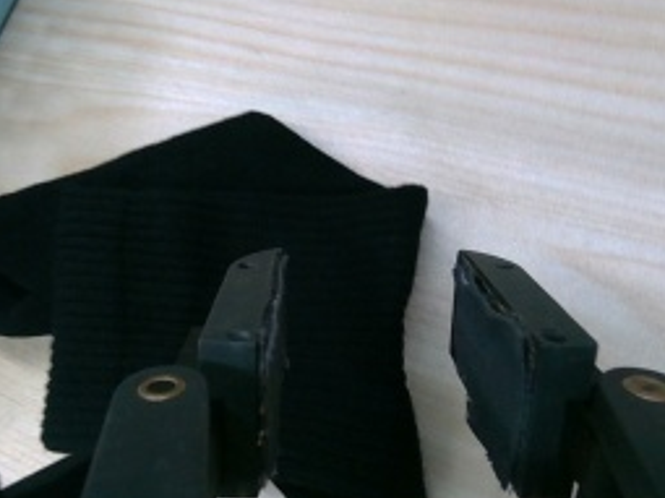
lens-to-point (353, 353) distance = 14.5cm
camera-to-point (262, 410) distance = 7.4cm
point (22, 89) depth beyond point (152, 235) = 4.4cm
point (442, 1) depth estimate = 18.3cm
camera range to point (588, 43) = 16.9cm
